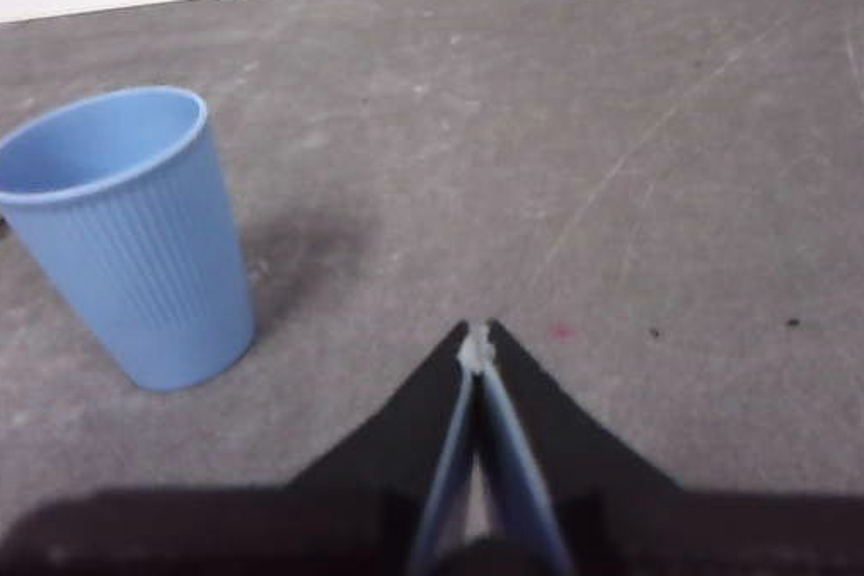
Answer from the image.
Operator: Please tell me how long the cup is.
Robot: 12.2 cm.
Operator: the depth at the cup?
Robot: 26.8 cm.
